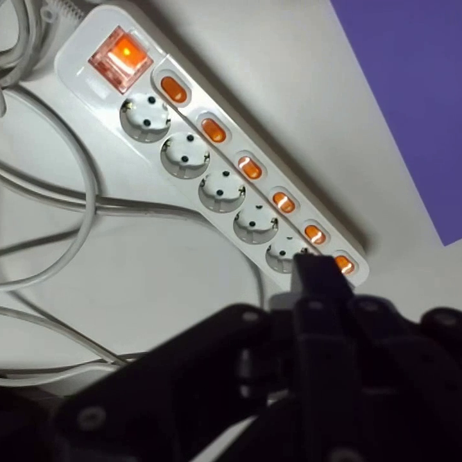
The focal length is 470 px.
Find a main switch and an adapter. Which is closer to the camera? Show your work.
Main switch: at (120, 59), depth ≈ 33.7 cm
Adapter: at (222, 157), depth ≈ 37.3 cm
Depths: 33.7 < 37.3
Closer to the camera: main switch
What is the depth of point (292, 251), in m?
0.426
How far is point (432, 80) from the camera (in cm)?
37.2
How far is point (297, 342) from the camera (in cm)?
10.3
